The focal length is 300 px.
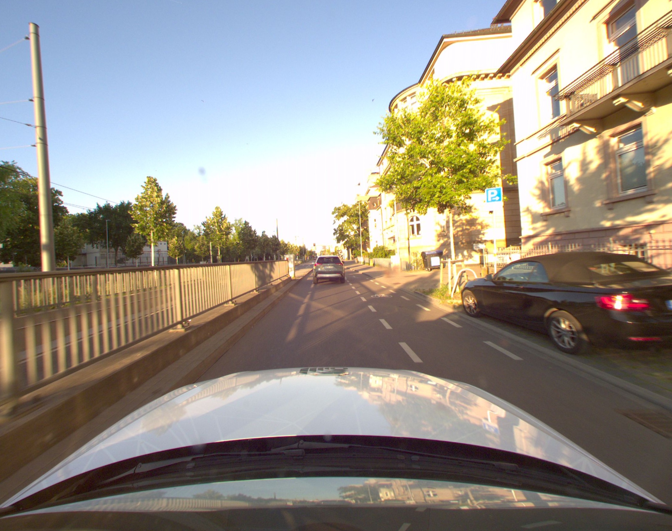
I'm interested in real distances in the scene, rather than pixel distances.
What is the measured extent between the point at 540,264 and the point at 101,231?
7367cm

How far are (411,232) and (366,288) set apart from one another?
15450 mm

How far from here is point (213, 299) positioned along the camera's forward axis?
588 centimetres

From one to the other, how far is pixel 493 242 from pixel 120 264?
236 ft

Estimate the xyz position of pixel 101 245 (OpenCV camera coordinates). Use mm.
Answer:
(-54962, -4670, 66046)

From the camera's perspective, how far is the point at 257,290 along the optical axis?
968cm

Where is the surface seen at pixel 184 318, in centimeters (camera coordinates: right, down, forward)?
(-247, 85, 471)

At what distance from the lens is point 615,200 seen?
32.3 feet

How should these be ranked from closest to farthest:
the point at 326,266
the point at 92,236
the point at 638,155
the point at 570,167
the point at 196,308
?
the point at 196,308, the point at 638,155, the point at 570,167, the point at 326,266, the point at 92,236

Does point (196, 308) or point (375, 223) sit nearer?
point (196, 308)

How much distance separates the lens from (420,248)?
87.7 ft

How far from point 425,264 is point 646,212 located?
536 inches

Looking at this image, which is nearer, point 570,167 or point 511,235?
point 570,167

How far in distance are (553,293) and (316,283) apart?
13140 mm

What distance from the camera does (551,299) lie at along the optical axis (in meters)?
4.79

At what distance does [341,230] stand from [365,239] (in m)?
5.71

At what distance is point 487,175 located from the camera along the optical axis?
10659 mm

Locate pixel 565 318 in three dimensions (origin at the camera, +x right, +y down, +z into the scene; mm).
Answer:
(3330, 754, 4576)

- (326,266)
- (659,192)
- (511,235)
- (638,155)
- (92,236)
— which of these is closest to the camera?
(659,192)

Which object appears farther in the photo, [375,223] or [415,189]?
[375,223]

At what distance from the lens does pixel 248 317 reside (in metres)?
7.11

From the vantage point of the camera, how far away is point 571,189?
11.6 meters

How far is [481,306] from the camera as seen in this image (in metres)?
6.87
